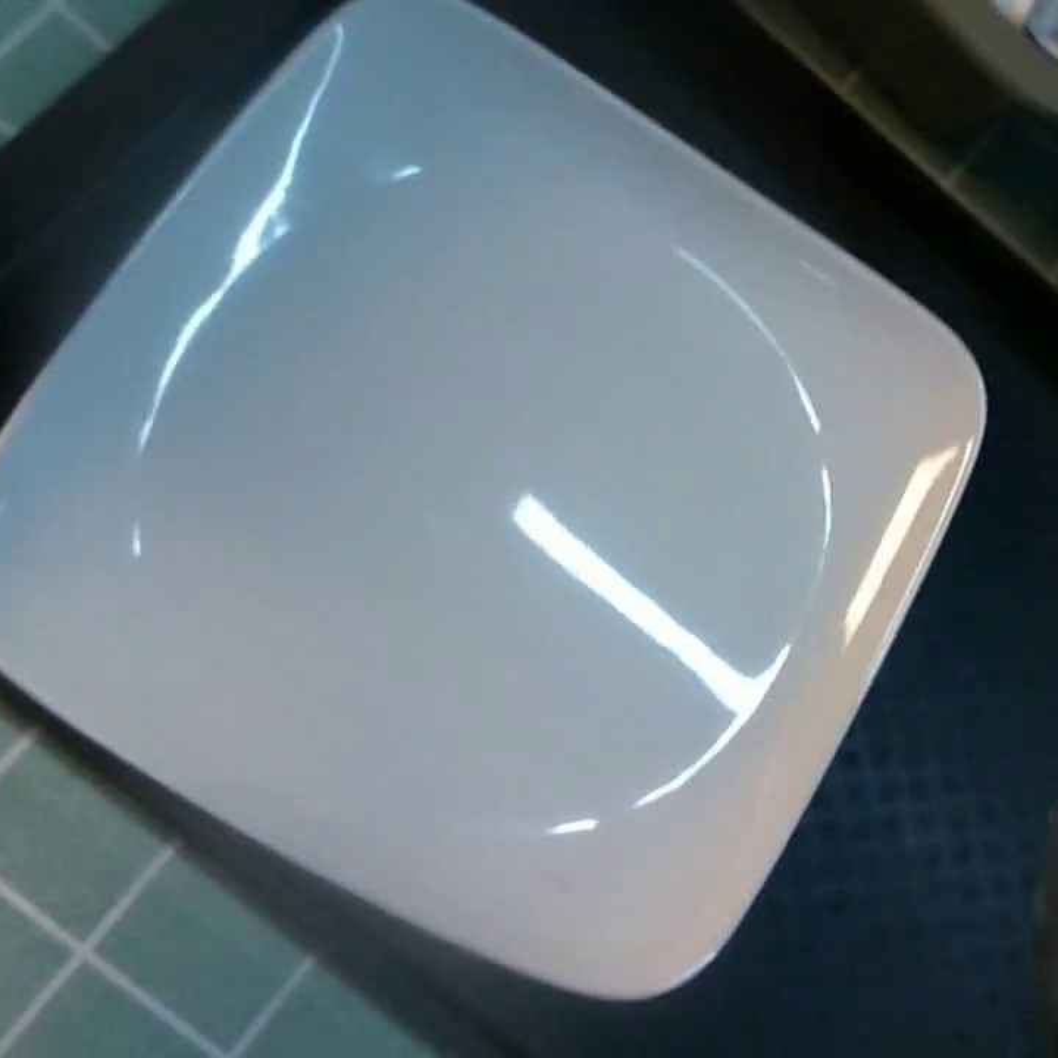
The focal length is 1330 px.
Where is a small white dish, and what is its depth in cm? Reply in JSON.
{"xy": [456, 509], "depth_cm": 39.2}
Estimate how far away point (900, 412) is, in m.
0.411
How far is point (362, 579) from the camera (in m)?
0.382
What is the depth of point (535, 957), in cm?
36.7
